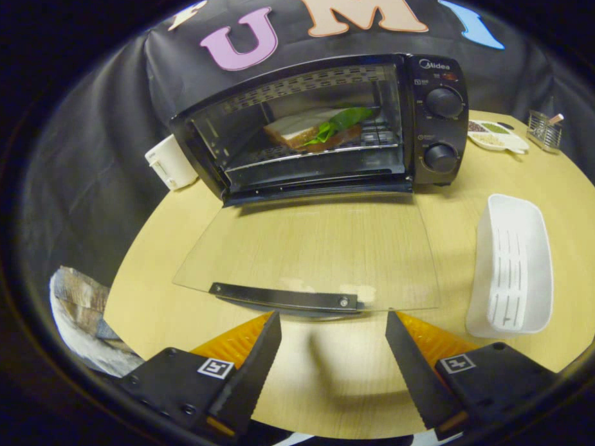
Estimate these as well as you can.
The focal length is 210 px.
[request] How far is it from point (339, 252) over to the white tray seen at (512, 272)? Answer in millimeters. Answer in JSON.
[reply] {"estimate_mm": 199}
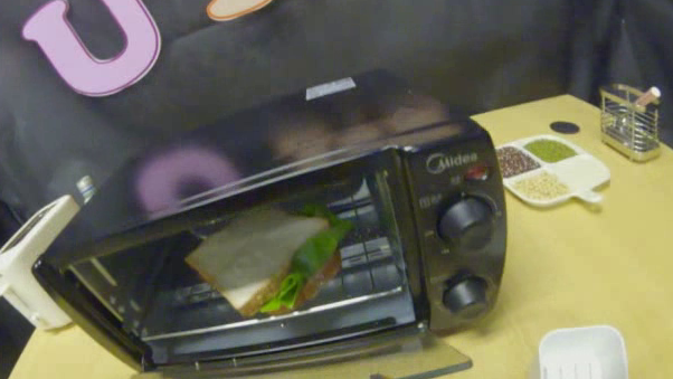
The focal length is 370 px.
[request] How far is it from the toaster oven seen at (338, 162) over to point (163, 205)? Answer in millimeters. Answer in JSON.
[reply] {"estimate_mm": 116}
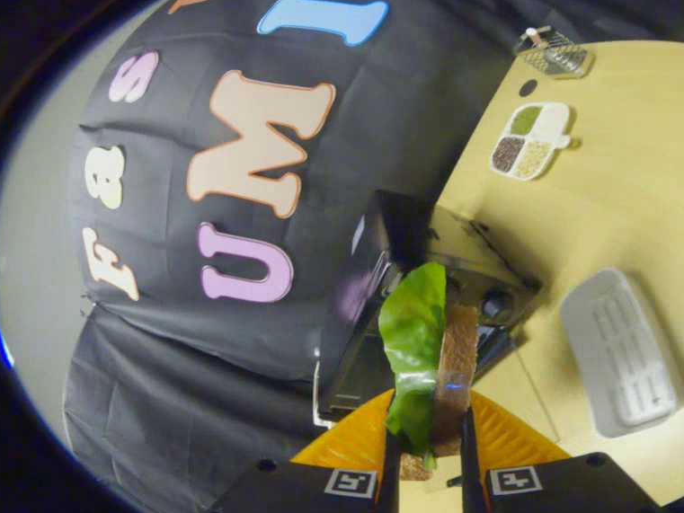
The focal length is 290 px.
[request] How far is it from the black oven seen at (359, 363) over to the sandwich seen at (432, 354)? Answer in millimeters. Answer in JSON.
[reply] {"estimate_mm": 233}
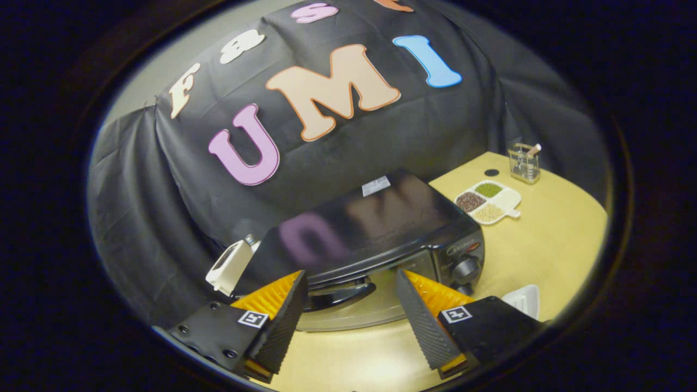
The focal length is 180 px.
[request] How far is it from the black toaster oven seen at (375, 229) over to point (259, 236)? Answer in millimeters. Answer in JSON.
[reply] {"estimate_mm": 700}
